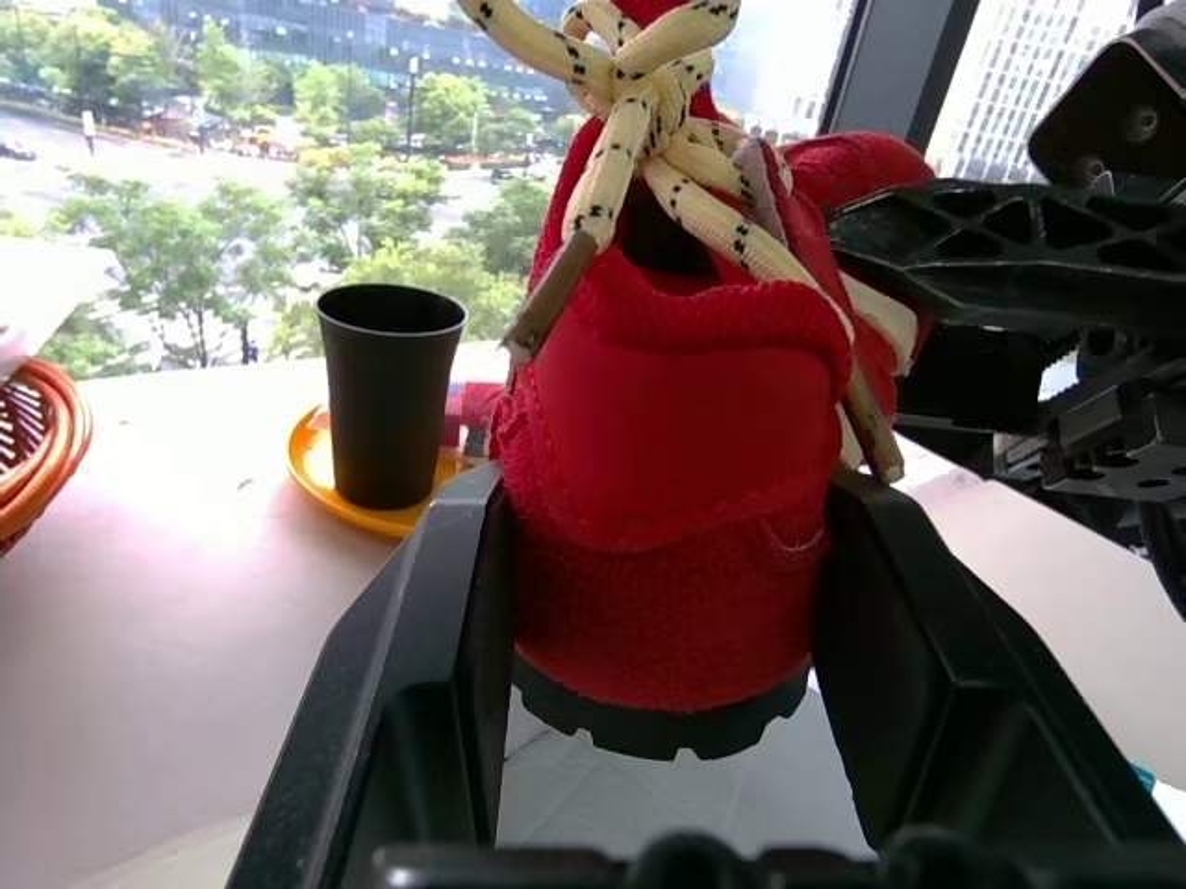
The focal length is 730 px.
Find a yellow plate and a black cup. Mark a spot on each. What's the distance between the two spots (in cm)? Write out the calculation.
Yellow plate: at (310, 458), depth ≈ 43.8 cm
Black cup: at (390, 338), depth ≈ 35.5 cm
Offset in the image plane ≈ 9.3 cm
Depth offset = 43.8 - 35.5 = 8.3 cm
Distance = √(offset in the image plane² + depth offset²) = √(9.3² + 8.3²) = 12.5 cm
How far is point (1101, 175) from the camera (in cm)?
15.4
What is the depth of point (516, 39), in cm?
7.4
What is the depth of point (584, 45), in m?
0.08
